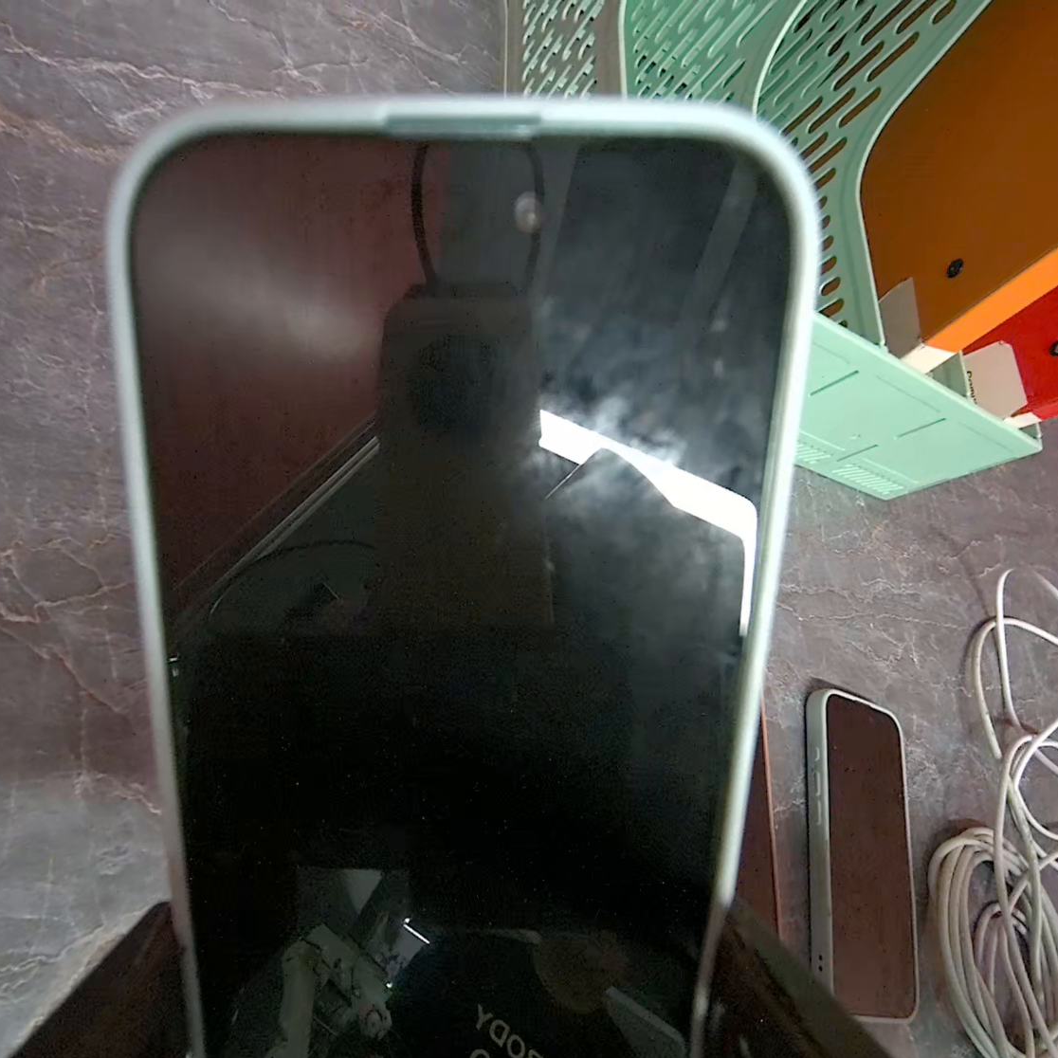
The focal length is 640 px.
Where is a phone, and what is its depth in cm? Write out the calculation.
Pixel: (403, 914)
Edge pixels: (141, 618), (770, 618)
Size in pixels = 770 - 141 = 629 px
Actual size ≈ 7.5 cm
Depth = focal length × actual size / size in pixels = 640 × 7.5 / 629 = 7.6 cm
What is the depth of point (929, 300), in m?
0.313
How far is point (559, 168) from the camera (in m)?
0.063
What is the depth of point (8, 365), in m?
0.204
